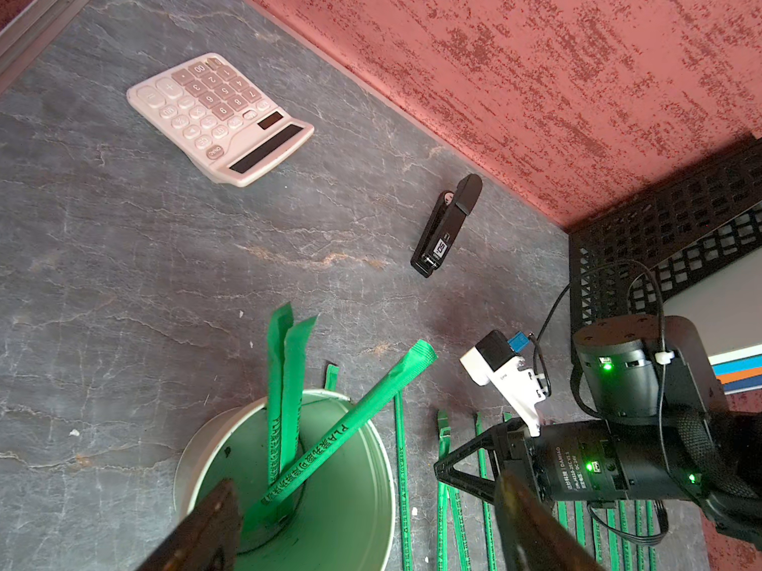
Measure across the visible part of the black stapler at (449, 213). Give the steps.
Actual size ≈ 14.9 cm
Opposite edges: (417, 270), (472, 174)
Apparent size = √((472 - 417)² + (270 - 174)²) = 111 px
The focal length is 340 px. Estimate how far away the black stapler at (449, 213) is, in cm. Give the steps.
Depth = focal length × actual size / apparent size = 340 × 14.9 / 111 = 45.6 cm
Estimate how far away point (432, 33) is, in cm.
45.6
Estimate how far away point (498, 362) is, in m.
0.315
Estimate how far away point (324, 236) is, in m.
0.395
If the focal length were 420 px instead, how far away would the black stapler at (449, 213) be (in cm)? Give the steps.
Depth = focal length × actual size / apparent size = 420 × 14.9 / 111 = 56.4 cm
